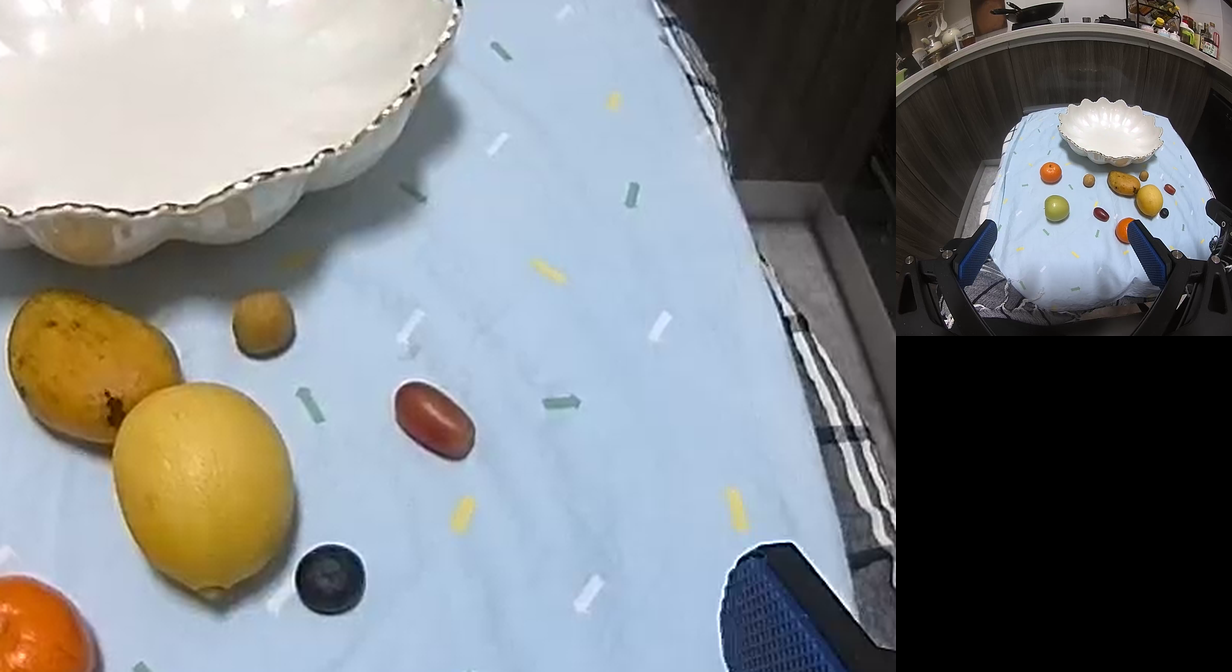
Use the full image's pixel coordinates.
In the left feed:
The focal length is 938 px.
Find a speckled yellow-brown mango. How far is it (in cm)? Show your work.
Pixel: (91, 363)
Endpoints: (29, 413), (131, 313)
Size in pixels = sqrt((131 - 29)^2 + (413 - 313)^2) = 143 px
Actual size ≈ 4.9 cm
Distance from the camera = focal length * actual size / size in pixels = 938 * 4.9 / 143 = 32.1 cm
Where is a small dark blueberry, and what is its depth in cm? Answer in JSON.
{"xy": [330, 580], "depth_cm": 27.3}
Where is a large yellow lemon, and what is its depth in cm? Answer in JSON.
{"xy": [206, 484], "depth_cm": 25.6}
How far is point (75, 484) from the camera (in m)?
0.304
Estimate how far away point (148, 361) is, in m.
0.300
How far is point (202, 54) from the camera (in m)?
0.449
